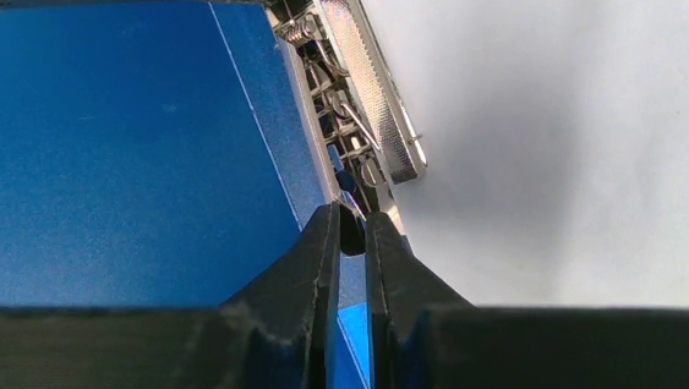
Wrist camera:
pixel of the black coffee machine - No black coffee machine in view
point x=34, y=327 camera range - 35 millimetres
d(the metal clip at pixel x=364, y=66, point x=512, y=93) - 41 millimetres
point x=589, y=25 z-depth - 122 millimetres
